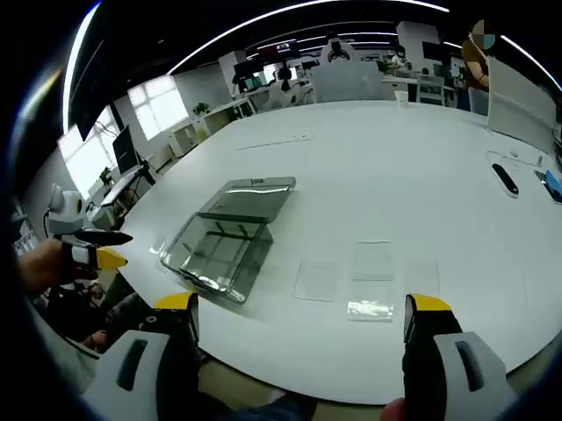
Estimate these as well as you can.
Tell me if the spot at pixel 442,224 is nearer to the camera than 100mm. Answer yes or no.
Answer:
no
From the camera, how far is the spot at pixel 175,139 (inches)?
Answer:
145.5in
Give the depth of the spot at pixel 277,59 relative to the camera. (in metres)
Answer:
2.211m
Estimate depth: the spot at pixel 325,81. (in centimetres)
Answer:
99.5cm
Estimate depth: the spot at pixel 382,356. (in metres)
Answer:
0.129m
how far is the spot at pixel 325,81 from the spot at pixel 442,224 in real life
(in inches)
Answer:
46.9in
